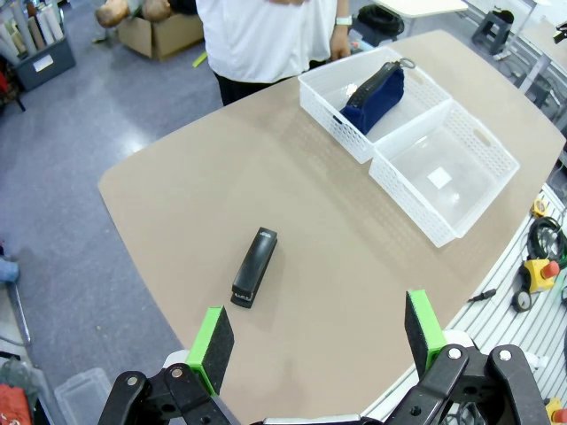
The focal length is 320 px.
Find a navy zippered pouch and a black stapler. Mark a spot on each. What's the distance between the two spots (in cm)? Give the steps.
Navy zippered pouch: at (375, 88), depth ≈ 57.3 cm
Black stapler: at (254, 266), depth ≈ 44.6 cm
Difference in the image plane ≈ 38.4 cm
Depth difference = 57.3 - 44.6 = 12.7 cm
Total distance = √(difference in the image plane² + depth difference²) = √(38.4² + 12.7²) = 40.4 cm
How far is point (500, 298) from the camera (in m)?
0.635
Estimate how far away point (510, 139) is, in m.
0.697
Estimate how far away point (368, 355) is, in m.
0.443
